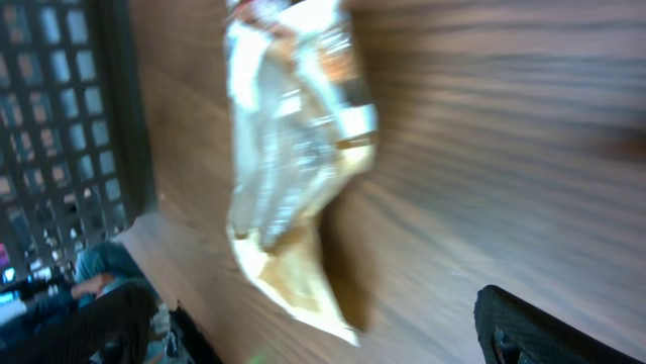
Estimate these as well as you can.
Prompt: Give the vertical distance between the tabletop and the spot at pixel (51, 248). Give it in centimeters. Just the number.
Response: 12.4

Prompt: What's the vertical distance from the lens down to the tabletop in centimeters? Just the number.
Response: 14.7

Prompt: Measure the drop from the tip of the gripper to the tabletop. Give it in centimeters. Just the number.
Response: 9.2

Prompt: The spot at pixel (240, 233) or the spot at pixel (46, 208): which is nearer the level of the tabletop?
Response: spot at pixel (240, 233)

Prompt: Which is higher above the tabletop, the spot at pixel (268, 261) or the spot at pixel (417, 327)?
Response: spot at pixel (268, 261)

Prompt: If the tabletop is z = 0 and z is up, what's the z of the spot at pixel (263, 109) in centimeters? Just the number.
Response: 3.7

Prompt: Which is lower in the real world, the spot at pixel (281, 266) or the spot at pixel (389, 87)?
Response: spot at pixel (389, 87)

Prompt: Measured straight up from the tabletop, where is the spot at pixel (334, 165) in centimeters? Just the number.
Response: 3.3

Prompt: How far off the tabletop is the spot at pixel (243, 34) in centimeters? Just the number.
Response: 3.5

